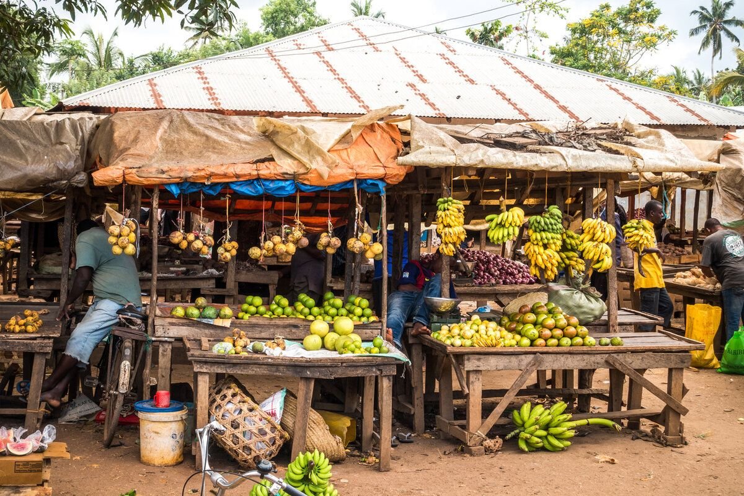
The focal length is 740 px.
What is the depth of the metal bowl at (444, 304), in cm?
700.8
